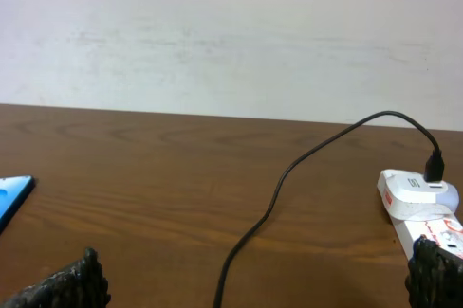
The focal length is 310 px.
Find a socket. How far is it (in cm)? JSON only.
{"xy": [433, 211], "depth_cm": 31.9}
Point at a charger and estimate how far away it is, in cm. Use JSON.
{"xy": [271, 201], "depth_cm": 39.1}
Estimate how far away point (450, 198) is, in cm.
31.4
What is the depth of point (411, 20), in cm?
50.9
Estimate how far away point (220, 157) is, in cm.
49.0
